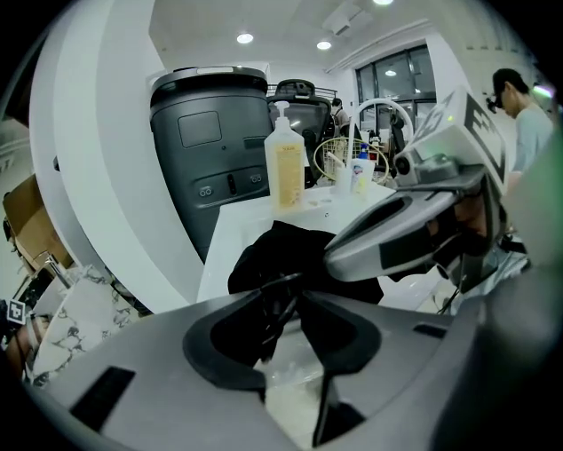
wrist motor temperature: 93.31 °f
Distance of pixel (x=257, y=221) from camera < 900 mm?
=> yes
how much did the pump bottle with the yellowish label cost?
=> i can't tell what it cost from a photo.
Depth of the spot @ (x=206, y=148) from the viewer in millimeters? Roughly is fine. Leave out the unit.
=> 442
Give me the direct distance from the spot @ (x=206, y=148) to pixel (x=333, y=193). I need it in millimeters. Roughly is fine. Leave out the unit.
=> 533
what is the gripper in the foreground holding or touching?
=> its tips seem to be touching a piece of black fabric, though it's hard to be sure they're gripping it.
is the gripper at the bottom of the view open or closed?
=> its jaws look mostly closed, with the tips close together.
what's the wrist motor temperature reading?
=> 93.31 °f
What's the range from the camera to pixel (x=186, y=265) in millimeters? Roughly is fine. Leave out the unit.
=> 441
